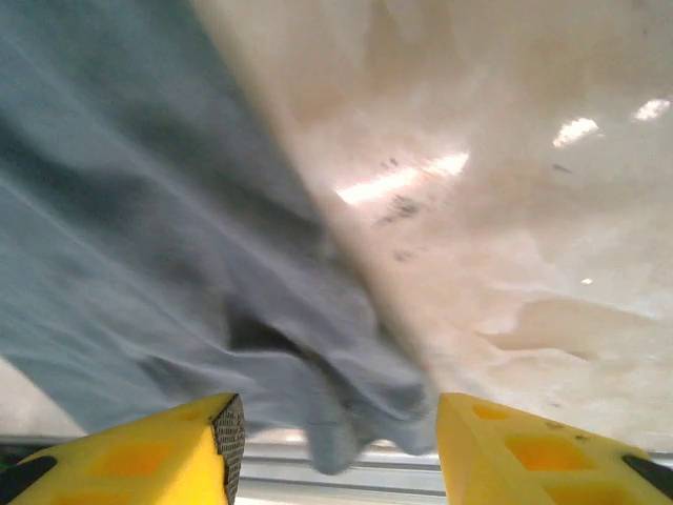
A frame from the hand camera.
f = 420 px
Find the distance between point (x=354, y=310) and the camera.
13.5 centimetres
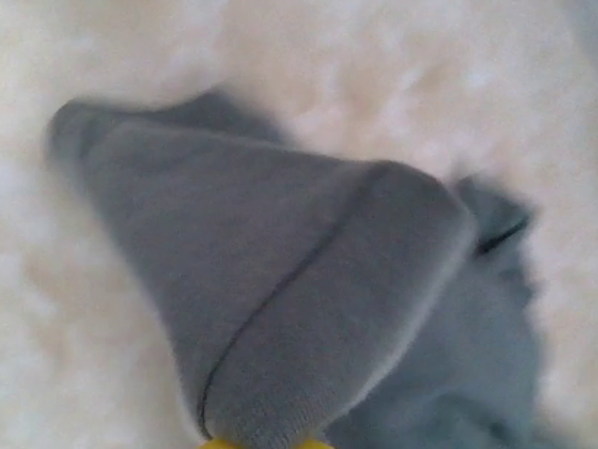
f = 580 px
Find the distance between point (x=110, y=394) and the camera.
25.6 centimetres
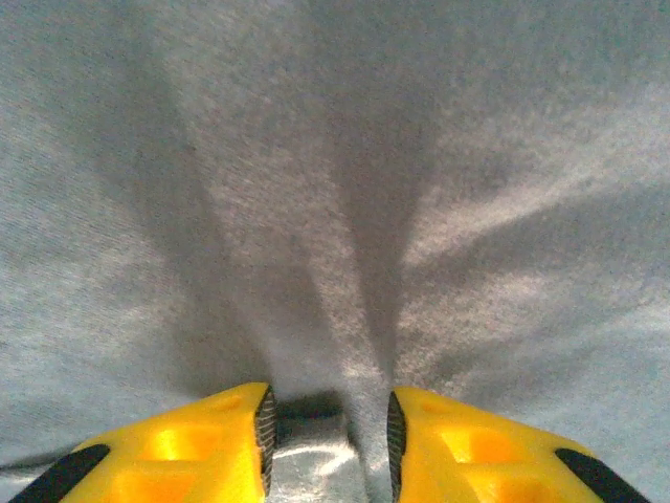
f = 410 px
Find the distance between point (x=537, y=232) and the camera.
7.9 centimetres
